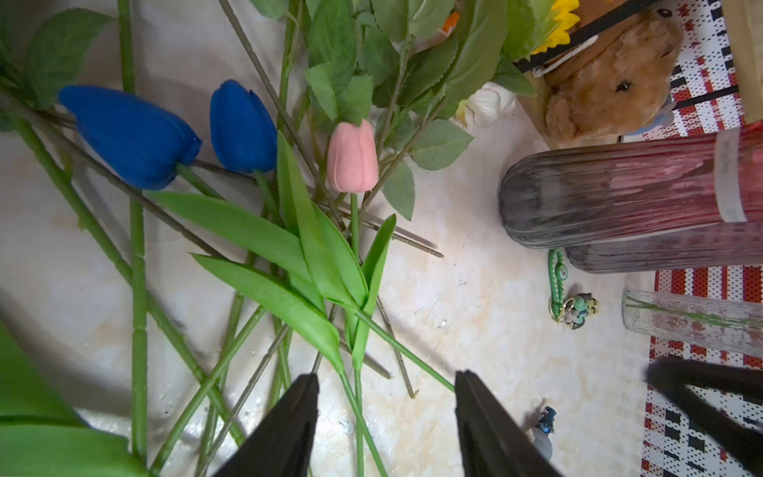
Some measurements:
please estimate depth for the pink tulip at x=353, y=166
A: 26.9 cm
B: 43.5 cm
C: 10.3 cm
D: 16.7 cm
D
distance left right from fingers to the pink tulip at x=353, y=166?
2.0 cm to the left.
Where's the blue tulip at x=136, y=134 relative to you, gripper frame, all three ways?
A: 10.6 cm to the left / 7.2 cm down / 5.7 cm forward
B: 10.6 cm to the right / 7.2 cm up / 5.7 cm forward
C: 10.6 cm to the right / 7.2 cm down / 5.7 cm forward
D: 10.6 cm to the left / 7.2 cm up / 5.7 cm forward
D
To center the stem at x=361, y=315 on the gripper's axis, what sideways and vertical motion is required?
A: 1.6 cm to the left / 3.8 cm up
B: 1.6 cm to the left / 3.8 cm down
B
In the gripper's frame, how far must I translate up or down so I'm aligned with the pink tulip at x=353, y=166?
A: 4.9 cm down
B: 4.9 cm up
B
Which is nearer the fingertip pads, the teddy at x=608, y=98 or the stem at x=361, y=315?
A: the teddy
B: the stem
B
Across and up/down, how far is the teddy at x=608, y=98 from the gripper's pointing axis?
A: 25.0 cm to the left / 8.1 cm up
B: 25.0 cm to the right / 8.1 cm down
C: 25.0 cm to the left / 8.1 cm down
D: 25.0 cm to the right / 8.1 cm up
D
